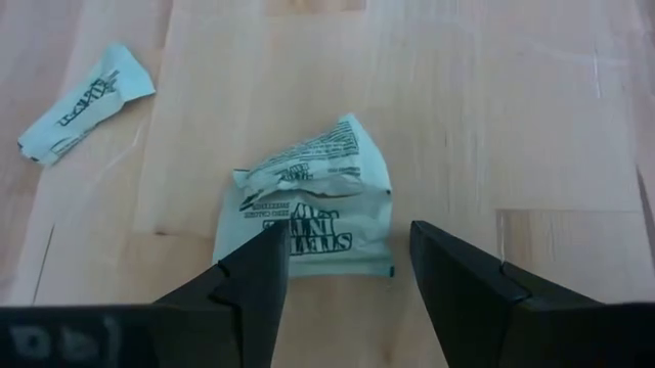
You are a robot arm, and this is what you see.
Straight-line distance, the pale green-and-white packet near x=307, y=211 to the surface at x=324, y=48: 6.5 centimetres.
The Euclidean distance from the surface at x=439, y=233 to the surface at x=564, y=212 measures 4.3 centimetres.
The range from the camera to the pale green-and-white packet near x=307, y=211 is 10.9 centimetres.
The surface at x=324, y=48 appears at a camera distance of 13.0 centimetres.
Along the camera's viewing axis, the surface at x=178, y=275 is 11.8 centimetres out.
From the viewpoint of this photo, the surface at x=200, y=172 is 12.6 centimetres away.
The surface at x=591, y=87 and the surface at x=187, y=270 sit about 15.3 centimetres from each other.
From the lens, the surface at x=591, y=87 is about 11.2 centimetres away.
